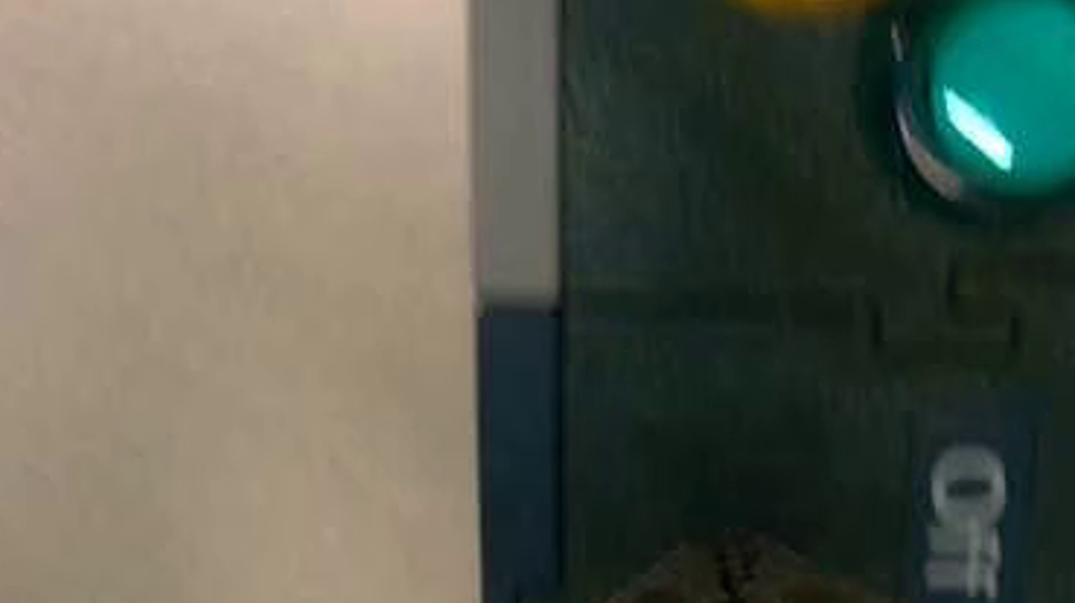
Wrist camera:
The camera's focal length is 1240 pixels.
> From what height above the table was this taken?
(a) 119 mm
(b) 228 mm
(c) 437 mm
(b)
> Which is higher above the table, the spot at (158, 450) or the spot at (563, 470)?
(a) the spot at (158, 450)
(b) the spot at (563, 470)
(b)
